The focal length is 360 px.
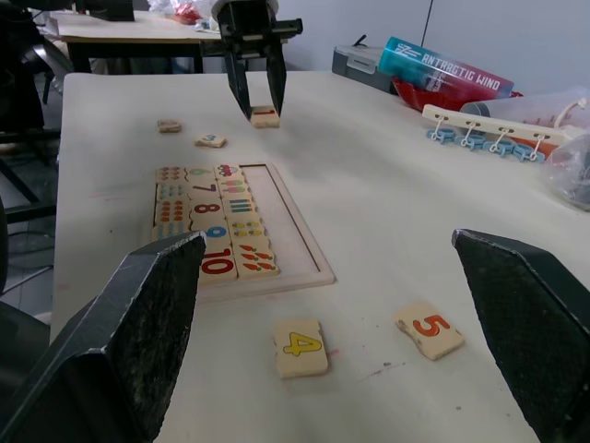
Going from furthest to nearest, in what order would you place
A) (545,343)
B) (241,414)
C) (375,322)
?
(375,322) > (241,414) > (545,343)

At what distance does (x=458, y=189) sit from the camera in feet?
1.24

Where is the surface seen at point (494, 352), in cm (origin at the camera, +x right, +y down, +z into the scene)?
(4.8, 3.2, 8.5)

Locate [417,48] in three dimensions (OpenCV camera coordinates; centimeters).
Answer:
(21.8, -30.2, 62.6)

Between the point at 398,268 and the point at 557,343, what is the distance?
0.662ft

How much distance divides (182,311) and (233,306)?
0.460 feet

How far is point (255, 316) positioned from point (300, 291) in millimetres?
36

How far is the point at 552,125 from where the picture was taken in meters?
0.51

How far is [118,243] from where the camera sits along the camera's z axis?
26.5 cm

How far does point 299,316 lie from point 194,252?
0.448ft

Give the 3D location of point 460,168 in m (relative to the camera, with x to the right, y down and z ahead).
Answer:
(0.199, -0.061, 0.425)

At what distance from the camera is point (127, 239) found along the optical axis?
0.885ft

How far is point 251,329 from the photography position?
207mm

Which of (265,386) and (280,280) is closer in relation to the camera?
(265,386)

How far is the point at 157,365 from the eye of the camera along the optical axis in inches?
2.77

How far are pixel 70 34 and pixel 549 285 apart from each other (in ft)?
4.46

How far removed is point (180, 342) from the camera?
83 millimetres

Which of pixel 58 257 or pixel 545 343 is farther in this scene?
pixel 58 257

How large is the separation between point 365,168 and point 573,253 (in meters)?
0.21

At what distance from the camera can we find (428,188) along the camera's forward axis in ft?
1.23

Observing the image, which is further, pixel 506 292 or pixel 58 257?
pixel 58 257

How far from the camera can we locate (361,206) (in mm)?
334

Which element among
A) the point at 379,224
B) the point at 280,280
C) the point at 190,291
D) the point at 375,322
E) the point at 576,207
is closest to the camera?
the point at 190,291
